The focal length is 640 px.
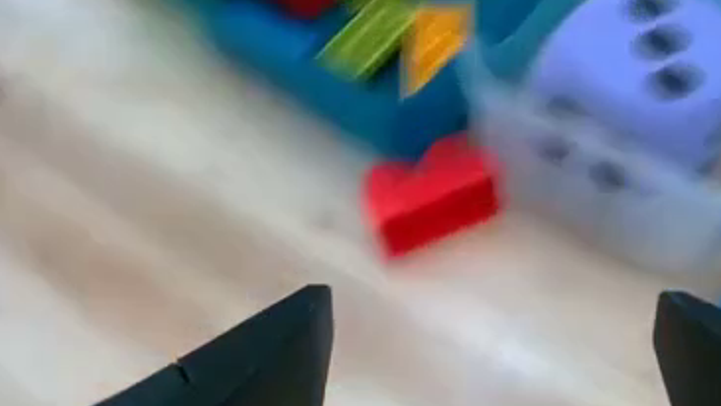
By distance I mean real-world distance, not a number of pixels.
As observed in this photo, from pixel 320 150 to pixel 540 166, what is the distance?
0.132 metres

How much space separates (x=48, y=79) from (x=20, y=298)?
0.156 metres

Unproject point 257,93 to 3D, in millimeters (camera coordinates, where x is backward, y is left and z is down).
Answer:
(-392, 60, -65)

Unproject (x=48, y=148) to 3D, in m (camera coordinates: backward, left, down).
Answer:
(-0.397, 0.181, -0.032)

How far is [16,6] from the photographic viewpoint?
1.564ft

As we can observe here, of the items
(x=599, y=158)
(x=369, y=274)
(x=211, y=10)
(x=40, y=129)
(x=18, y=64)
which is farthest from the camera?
(x=18, y=64)

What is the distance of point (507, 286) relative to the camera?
297 mm

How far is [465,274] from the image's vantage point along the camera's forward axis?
30.5cm

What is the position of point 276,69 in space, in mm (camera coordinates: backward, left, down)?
(-344, 43, -70)

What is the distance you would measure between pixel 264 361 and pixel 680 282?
0.262m

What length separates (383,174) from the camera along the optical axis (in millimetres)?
310

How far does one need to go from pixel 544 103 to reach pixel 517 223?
0.073m

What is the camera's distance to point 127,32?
17.40 inches

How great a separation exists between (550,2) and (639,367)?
0.196 metres

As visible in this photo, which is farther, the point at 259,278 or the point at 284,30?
the point at 284,30

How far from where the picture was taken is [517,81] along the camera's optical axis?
322 mm

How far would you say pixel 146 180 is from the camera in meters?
0.371

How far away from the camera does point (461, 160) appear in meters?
0.302

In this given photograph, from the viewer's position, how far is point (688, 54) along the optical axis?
24.4 centimetres

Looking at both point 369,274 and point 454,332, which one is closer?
point 454,332

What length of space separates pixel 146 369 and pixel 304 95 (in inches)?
6.15

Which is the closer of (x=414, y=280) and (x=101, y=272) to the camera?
(x=414, y=280)

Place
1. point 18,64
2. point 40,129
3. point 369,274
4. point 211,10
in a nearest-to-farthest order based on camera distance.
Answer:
point 369,274 → point 211,10 → point 40,129 → point 18,64
